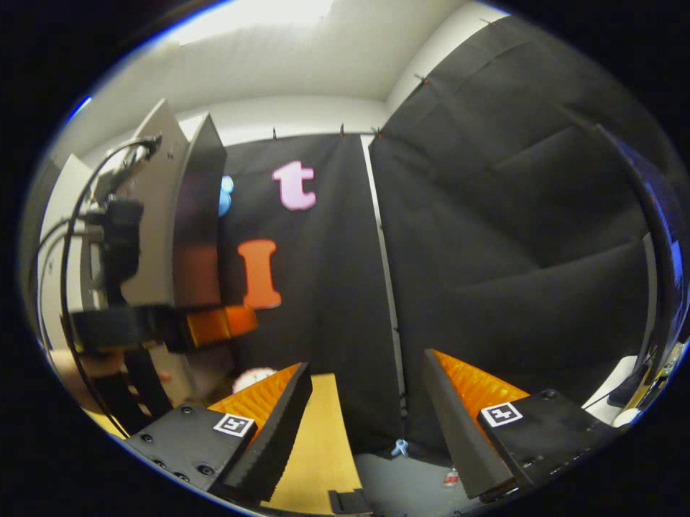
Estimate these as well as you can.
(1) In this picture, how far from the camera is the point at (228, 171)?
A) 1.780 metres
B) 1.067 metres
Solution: B
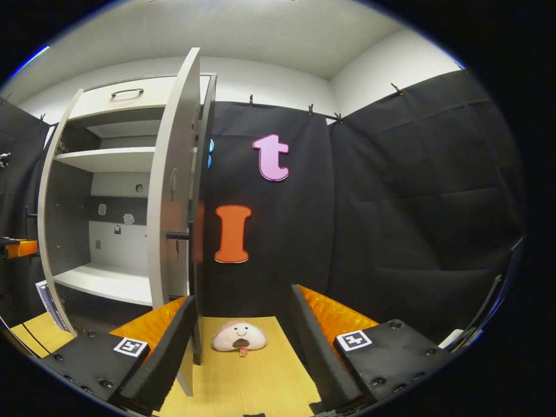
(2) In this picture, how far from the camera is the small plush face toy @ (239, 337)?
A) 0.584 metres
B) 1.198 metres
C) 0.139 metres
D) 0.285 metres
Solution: A
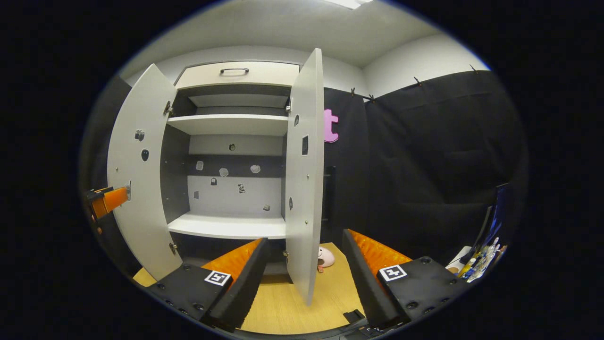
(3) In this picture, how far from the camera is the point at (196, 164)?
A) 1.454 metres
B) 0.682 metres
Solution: B
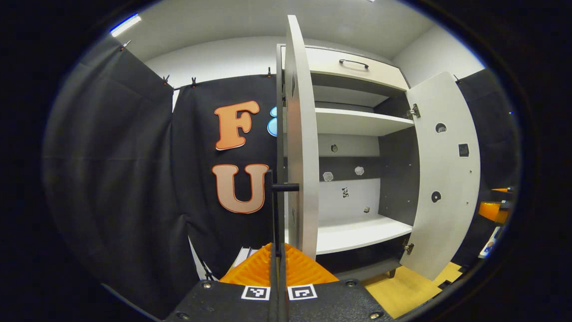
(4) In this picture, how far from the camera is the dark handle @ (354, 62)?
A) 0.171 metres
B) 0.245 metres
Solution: A
